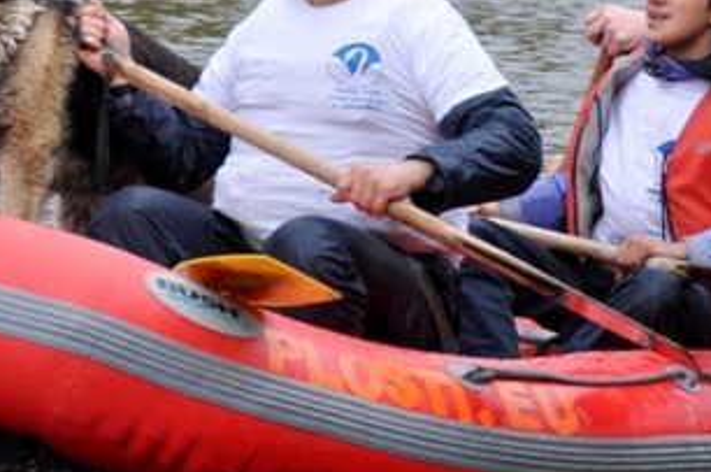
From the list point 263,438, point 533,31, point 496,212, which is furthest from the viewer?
point 533,31

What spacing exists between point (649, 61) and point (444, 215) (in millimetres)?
927

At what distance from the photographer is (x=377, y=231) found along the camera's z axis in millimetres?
15057

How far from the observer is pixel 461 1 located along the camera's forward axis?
33.2 metres

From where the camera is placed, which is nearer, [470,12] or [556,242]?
[556,242]

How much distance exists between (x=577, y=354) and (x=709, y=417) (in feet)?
1.30

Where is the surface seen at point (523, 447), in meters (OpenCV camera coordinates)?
(0.43, 0.54, 14.88)

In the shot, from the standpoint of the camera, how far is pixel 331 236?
14.7 m

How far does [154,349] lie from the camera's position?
1408 cm

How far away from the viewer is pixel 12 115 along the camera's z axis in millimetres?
16121

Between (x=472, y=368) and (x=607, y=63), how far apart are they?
6.69 feet

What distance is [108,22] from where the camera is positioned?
15.2 meters

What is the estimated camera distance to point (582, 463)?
15.1m

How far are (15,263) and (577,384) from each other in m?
1.84

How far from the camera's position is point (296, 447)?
47.5ft

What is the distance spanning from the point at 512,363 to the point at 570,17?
57.3ft

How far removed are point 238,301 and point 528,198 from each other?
3034 mm

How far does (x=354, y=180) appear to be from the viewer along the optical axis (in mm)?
14400

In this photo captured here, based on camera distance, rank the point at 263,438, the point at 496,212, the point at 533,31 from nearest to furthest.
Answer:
the point at 263,438
the point at 496,212
the point at 533,31

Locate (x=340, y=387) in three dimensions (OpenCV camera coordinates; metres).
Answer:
(-0.04, 0.37, 14.47)

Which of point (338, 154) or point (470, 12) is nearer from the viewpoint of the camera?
point (338, 154)

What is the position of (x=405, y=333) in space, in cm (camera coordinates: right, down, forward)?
(13, 26, 1535)

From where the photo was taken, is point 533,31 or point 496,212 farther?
point 533,31
